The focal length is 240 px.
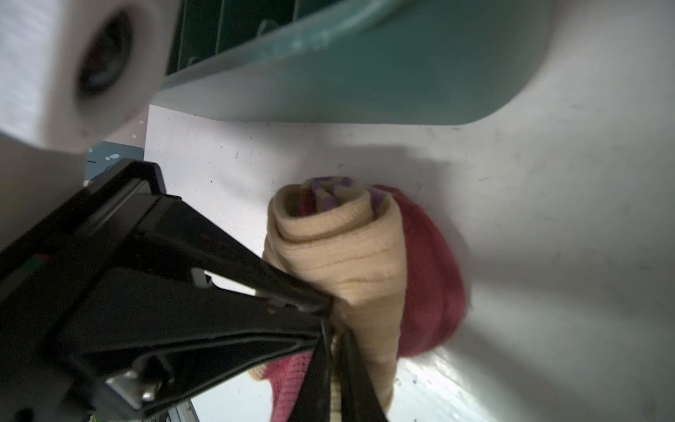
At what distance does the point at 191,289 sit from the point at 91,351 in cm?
2.4

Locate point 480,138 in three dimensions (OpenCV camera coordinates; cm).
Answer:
(5.6, -2.5, 9.2)

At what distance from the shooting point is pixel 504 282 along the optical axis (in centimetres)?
8.9

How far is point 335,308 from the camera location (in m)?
0.09

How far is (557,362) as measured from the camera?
7.9 cm

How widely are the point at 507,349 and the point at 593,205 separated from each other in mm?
55

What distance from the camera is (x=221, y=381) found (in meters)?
0.10

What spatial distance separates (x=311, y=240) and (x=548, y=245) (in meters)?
0.08

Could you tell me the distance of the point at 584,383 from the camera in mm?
75

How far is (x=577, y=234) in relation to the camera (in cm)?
7.5

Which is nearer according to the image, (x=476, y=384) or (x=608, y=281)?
(x=608, y=281)

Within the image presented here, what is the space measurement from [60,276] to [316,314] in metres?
0.08

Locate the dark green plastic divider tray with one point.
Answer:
(365,73)

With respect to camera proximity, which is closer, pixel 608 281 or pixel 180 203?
pixel 608 281

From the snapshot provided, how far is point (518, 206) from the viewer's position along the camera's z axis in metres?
0.08

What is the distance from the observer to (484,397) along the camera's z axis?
0.305ft

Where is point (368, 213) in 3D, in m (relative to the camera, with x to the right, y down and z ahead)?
(0.012, 0.002, 0.087)

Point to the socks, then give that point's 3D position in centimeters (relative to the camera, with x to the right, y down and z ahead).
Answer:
(347, 256), at (0.4, 1.7, 8.6)
